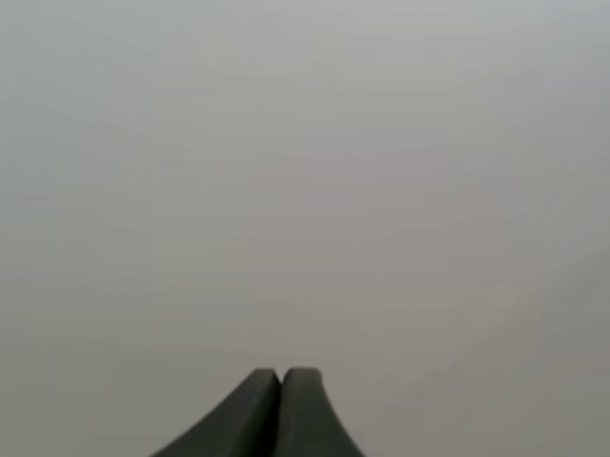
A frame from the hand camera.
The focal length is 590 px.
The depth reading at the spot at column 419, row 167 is 37.6 centimeters.
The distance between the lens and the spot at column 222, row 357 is 41.1 centimeters.
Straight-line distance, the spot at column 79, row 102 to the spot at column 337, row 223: 18.5 centimeters.
